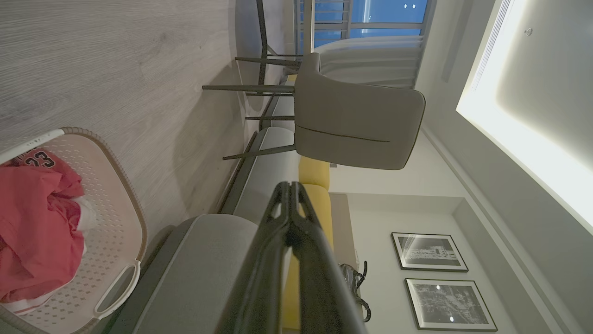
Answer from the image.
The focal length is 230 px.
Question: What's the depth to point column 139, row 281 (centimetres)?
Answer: 56.7

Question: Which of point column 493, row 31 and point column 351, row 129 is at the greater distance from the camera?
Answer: point column 493, row 31

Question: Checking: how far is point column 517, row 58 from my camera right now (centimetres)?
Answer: 205.7

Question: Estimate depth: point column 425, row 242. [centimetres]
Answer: 239.7

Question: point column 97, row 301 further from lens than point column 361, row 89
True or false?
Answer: False.

